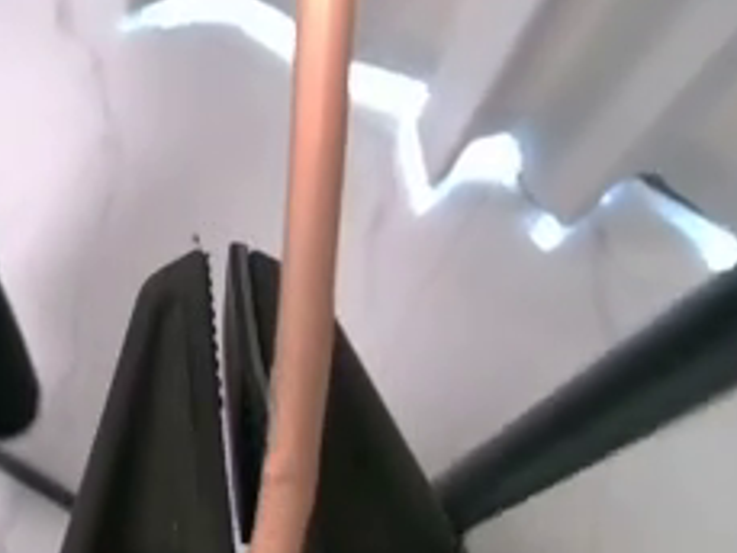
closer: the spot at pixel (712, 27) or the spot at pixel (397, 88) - The spot at pixel (712, 27)
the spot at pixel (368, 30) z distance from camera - 131 centimetres
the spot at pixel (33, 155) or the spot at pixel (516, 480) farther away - The spot at pixel (33, 155)
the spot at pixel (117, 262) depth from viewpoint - 117 centimetres
